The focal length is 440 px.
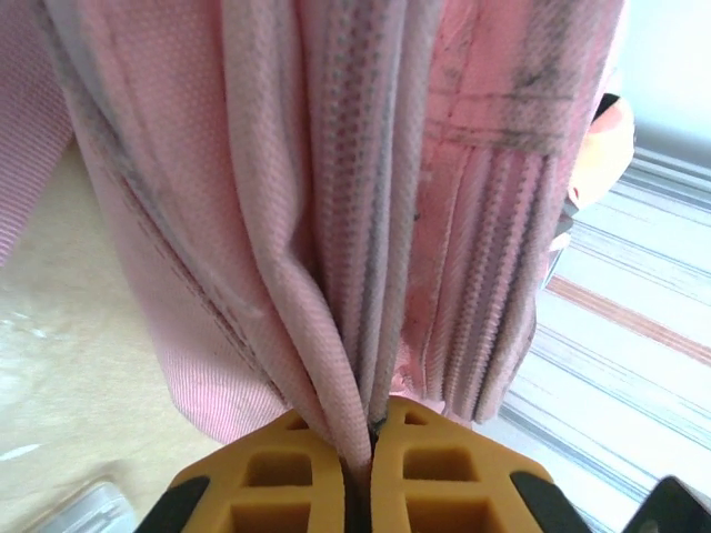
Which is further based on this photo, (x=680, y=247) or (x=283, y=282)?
(x=680, y=247)

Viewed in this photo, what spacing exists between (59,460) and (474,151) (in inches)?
6.36

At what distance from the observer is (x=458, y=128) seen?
7.9cm

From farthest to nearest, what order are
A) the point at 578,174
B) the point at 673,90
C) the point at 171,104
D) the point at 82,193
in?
1. the point at 673,90
2. the point at 578,174
3. the point at 82,193
4. the point at 171,104

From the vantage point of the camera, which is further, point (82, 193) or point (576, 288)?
point (576, 288)

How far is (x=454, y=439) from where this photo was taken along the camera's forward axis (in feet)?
0.241

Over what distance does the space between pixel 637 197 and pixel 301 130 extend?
2.781 ft

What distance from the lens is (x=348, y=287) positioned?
66 mm

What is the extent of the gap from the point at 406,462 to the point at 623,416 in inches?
28.94

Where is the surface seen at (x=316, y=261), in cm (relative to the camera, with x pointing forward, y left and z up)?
(6.8, 0.6, 0.1)

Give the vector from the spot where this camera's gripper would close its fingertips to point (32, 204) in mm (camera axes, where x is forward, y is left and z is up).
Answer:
(5, 74, 49)

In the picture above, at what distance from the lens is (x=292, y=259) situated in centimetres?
6.3

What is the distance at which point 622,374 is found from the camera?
0.670 meters

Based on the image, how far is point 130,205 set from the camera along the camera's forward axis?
0.073 metres

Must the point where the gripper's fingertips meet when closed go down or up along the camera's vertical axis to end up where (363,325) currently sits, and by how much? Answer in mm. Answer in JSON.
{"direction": "up", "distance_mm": 25}

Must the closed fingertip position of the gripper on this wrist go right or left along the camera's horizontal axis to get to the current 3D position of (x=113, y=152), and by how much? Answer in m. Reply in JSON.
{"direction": "left", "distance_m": 0.039}

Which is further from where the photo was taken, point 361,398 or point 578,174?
point 578,174

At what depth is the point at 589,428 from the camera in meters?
0.664

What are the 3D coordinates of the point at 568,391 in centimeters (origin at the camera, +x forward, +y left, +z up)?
(68.9, -34.5, -19.9)

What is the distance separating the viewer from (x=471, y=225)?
81mm

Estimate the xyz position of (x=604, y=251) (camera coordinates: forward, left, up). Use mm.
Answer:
(733, -429, 25)

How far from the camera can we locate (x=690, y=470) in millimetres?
606

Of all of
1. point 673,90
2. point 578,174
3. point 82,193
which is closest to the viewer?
point 82,193

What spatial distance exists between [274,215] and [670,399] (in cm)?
78.1

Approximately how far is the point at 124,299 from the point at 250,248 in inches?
3.53

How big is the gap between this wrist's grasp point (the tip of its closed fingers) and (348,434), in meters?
0.029

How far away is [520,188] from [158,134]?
5.8 cm
